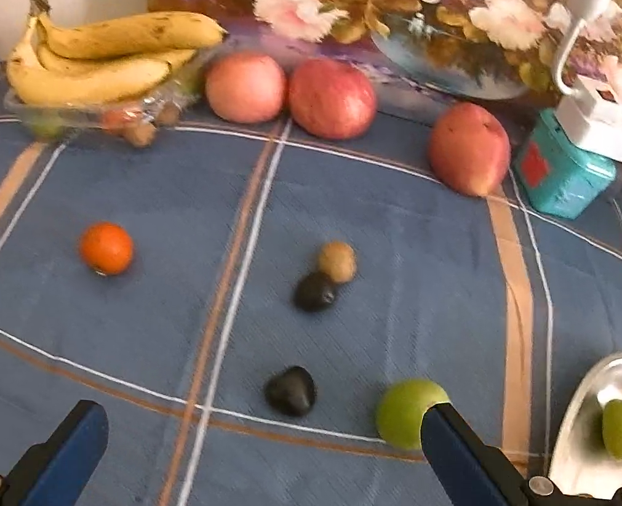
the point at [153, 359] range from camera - 20.3 centimeters
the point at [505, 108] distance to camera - 34.6 centimeters
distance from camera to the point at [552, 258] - 29.7 centimeters
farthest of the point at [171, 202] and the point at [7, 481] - The point at [171, 202]
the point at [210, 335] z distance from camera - 21.8 centimeters
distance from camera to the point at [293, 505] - 17.1 centimeters
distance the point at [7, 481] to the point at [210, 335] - 16.9 centimeters
